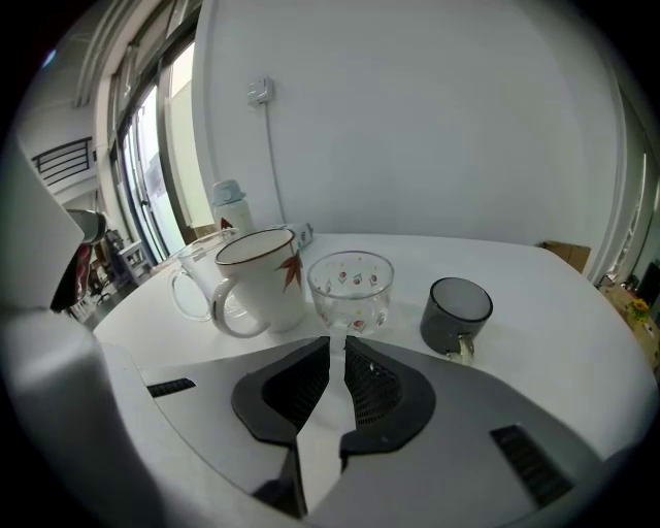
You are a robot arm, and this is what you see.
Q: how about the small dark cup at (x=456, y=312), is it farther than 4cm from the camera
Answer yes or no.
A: Yes
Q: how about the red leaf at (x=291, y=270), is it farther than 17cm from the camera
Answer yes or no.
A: No
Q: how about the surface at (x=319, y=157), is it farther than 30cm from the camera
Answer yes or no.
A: Yes
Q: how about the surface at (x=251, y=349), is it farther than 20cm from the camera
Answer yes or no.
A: No
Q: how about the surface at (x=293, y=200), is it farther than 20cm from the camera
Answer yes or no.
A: Yes
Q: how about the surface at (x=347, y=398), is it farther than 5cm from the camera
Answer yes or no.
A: Yes
